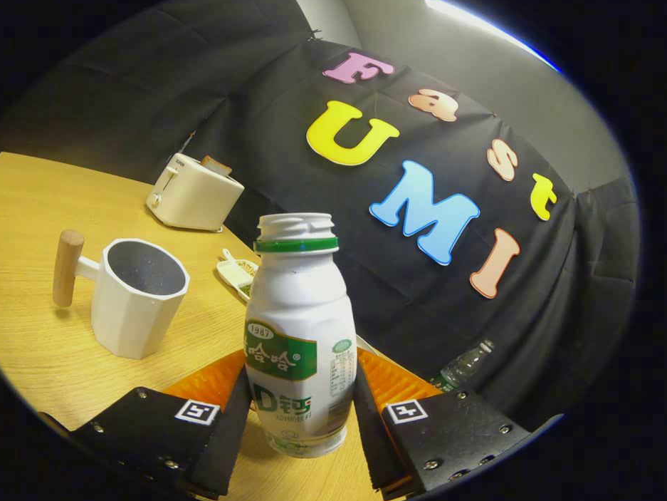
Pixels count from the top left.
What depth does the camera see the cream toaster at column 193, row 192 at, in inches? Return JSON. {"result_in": 16.1}
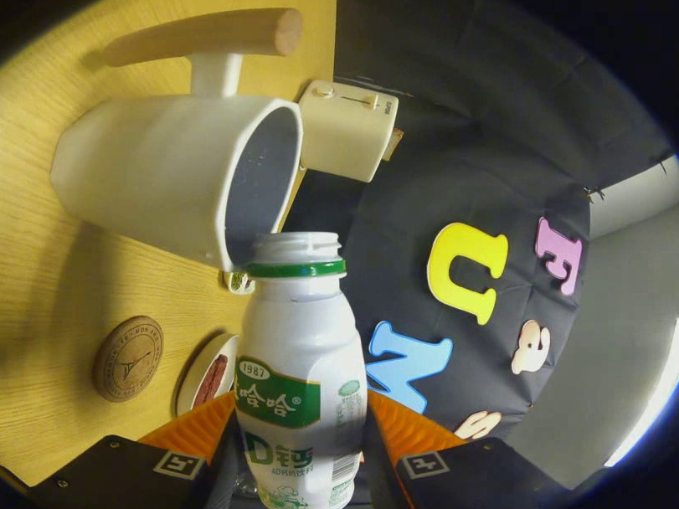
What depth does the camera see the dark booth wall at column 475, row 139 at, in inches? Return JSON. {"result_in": 31.0}
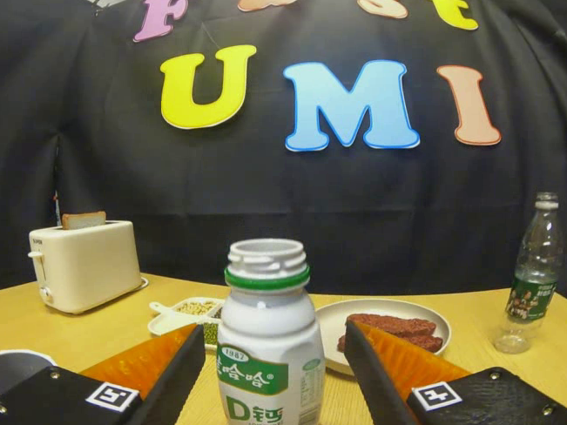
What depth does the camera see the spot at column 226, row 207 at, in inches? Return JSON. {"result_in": 27.2}
